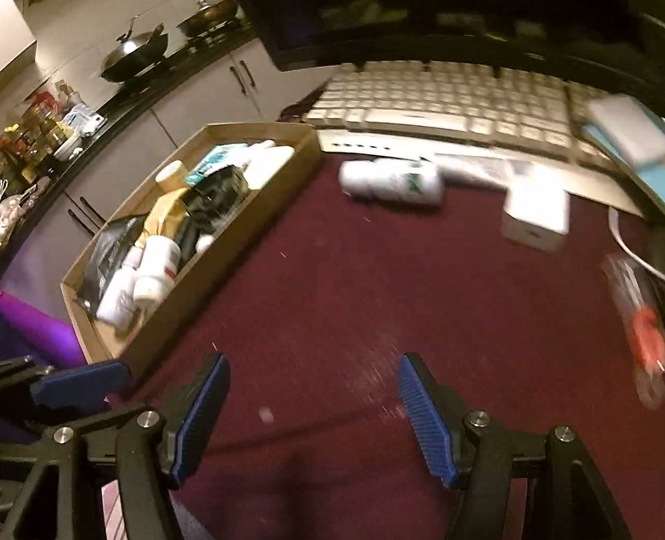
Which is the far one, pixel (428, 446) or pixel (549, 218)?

pixel (549, 218)

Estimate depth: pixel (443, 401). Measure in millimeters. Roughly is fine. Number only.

84

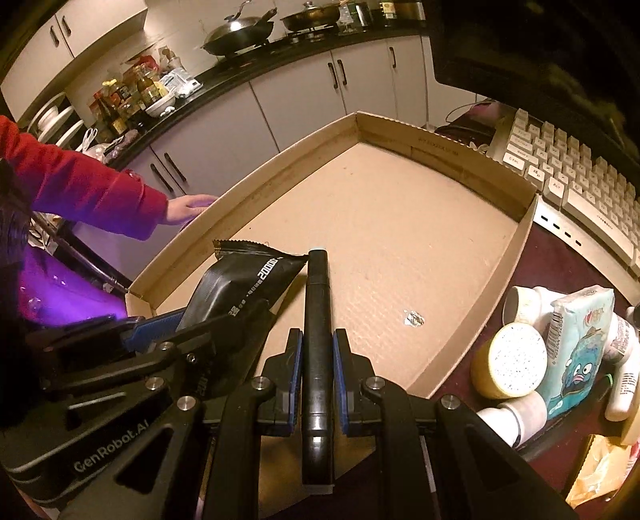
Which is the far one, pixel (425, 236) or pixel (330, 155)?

pixel (330, 155)

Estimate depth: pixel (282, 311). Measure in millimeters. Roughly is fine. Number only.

163

